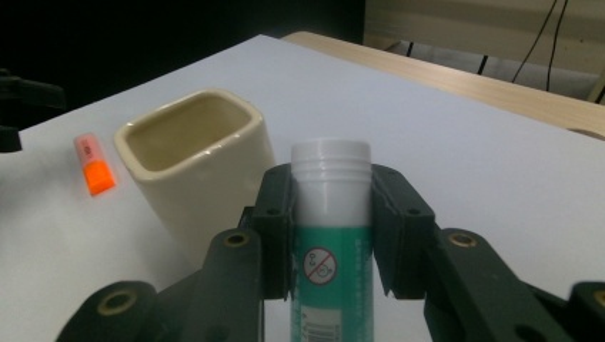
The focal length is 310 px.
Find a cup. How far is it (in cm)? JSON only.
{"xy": [173, 167], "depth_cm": 15.9}
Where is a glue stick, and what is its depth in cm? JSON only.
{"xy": [333, 309], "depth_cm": 8.1}
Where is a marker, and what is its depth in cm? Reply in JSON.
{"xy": [94, 167], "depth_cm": 33.6}
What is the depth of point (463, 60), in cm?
183.1
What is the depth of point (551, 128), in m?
0.302
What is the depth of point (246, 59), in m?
0.544
